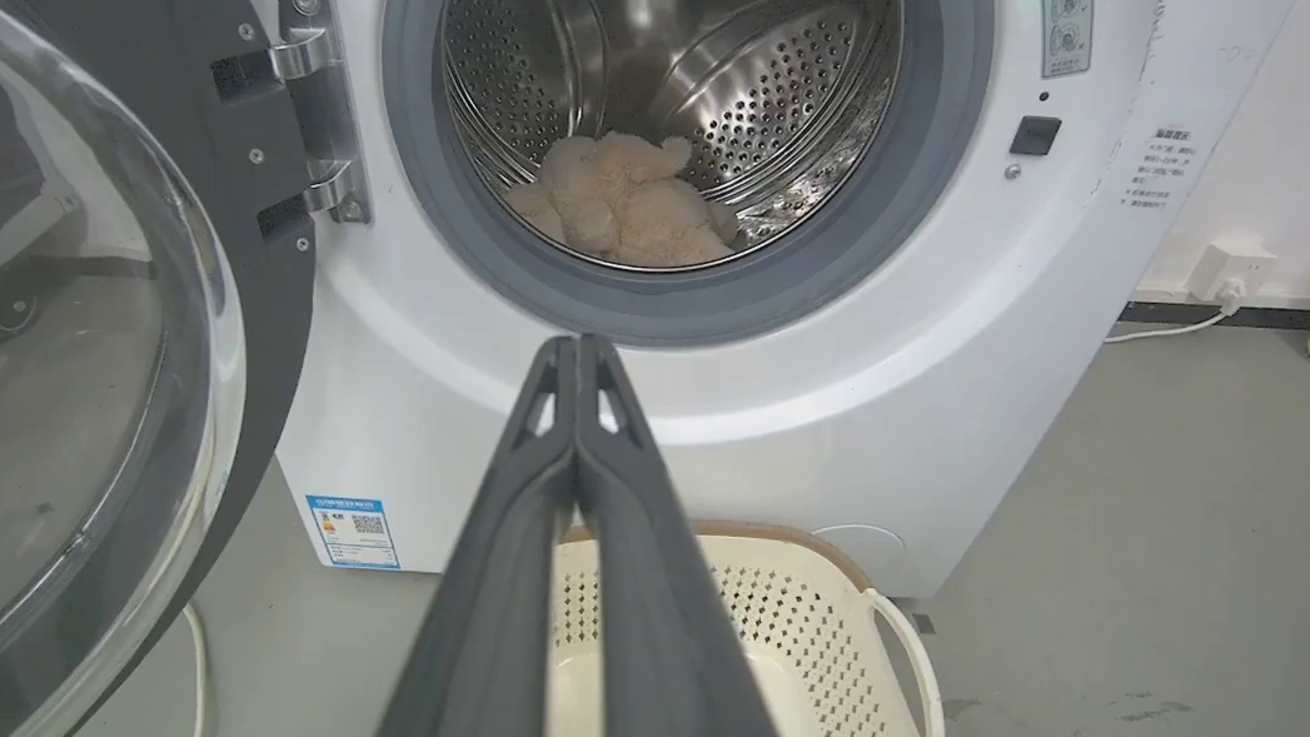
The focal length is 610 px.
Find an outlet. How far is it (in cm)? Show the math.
Pixel: (1238, 260)
Endpoints: (1212, 300), (1249, 242)
Size in the image = √((1249 − 1212)² + (300 − 242)²) = 69 px
Real size ≈ 10.5 cm
Distance from the camera = focal length × real size / size in the image = 610 × 10.5 / 69 = 92.8 cm
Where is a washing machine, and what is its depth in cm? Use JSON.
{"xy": [287, 60], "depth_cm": 31.2}
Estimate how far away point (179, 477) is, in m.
0.252
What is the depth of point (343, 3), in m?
0.327
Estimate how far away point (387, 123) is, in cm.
36.5
